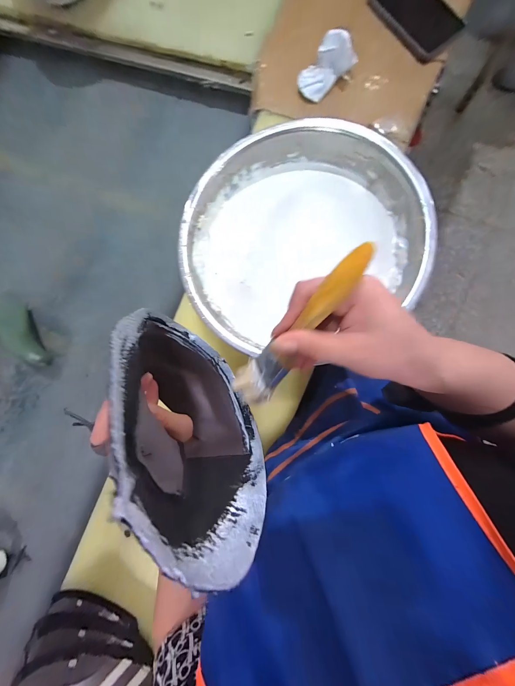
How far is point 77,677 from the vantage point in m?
0.35

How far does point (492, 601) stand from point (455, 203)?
1.54 metres

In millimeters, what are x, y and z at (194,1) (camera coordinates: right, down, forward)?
(-124, -671, 482)

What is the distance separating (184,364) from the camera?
28.4 cm

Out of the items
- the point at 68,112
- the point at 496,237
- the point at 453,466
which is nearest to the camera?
the point at 453,466

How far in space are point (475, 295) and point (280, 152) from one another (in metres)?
1.20

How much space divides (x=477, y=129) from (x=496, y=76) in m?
0.19

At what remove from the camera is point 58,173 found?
56.0cm

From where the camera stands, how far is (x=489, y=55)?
3.415 ft

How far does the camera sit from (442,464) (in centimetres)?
16.3

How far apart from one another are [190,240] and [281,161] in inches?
7.73

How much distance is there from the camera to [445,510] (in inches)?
6.03

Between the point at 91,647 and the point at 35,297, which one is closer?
the point at 91,647

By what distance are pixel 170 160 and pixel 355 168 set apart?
0.43m

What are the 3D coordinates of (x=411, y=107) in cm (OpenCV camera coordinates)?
(27.0, -41.1, 42.8)

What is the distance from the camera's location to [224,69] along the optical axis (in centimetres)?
50.9

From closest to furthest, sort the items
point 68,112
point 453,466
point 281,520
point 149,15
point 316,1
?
point 453,466 → point 281,520 → point 316,1 → point 149,15 → point 68,112

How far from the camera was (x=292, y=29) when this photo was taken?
476 mm

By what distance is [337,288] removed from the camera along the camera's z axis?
0.16 m

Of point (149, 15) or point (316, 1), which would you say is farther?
point (149, 15)

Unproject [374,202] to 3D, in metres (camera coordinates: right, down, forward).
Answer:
(0.172, -0.206, 0.360)

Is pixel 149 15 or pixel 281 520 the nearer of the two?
pixel 281 520

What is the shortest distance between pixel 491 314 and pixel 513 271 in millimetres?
335
